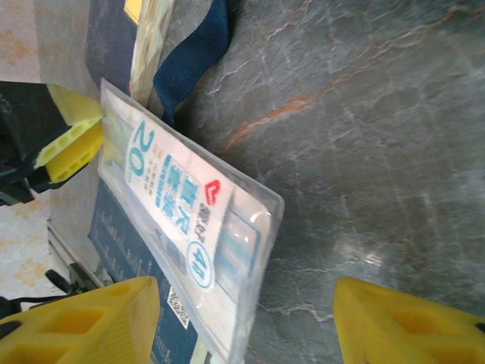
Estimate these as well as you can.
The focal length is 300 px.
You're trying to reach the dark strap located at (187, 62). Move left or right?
left

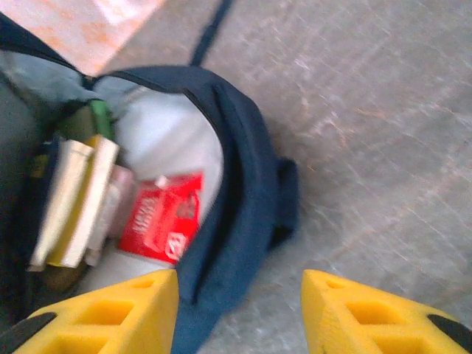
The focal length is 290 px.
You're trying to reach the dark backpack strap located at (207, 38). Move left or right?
left

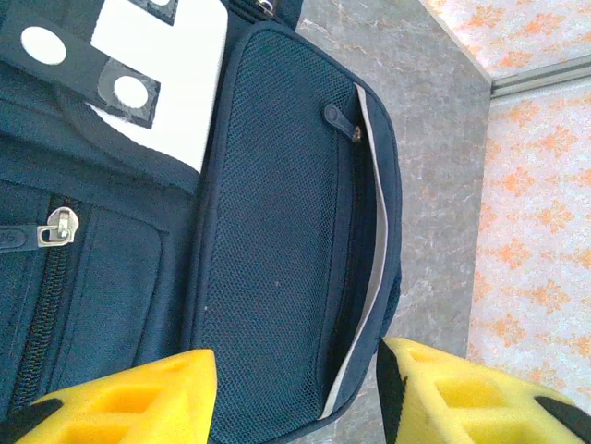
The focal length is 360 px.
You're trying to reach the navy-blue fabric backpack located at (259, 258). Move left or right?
left

